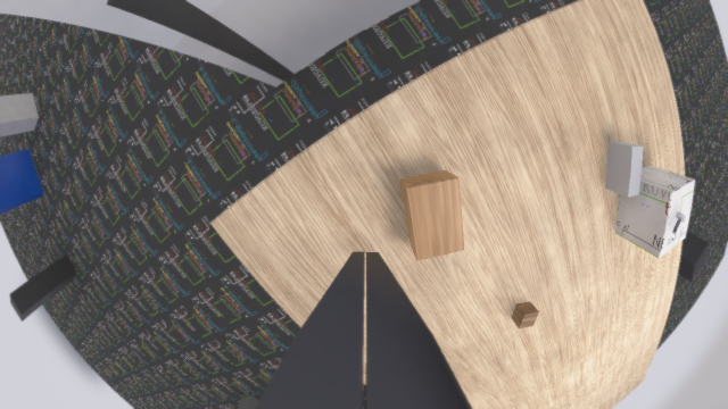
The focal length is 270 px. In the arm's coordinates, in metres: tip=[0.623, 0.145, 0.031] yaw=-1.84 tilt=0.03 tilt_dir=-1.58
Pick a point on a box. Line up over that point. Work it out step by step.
Box: pixel (655, 210)
Spot straight below the gripper: (362, 196)
Offset right in the picture ≈ 0.344 m
Offset up in the picture ≈ 0.005 m (measured parallel to the ground, though from here the point appears below the landing spot)
Picture right, in the arm's axes = (cos(yaw), sin(yaw)) = (cos(-1.84), sin(-1.84)) = (-0.266, -0.964)
Picture up, in the arm's axes = (-sin(yaw), cos(yaw)) = (0.964, -0.266)
Move = offset right × picture right + offset up × picture up = 0.344 × (-0.266, -0.964) + 0.005 × (0.964, -0.266) = (-0.087, -0.333) m
Goal = tip + move = (0.623, 0.145) + (-0.087, -0.333) = (0.536, -0.188) m
Distance to move = √((-0.087)² + (-0.333)²) = 0.344 m
Lined up already (within 0.02 m)? 0.344 ≥ 0.02, so no
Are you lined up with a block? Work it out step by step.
Block: pixel (433, 214)
Spot straight below the gripper: (362, 196)
Offset right in the picture ≈ 0.057 m
Offset up in the picture ≈ -0.005 m
Picture right, in the arm's axes = (cos(yaw), sin(yaw)) = (cos(-1.84), sin(-1.84)) = (-0.266, -0.964)
Picture up, in the arm's axes = (-sin(yaw), cos(yaw)) = (0.964, -0.266)
Move = offset right × picture right + offset up × picture up = 0.057 × (-0.266, -0.964) + (-0.005) × (0.964, -0.266) = (-0.020, -0.054) m
Goal = tip + move = (0.623, 0.145) + (-0.020, -0.054) = (0.603, 0.091) m
Distance to move = √((-0.020)² + (-0.054)²) = 0.058 m
Lined up (within 0.02 m)? 0.058 ≥ 0.02, so no
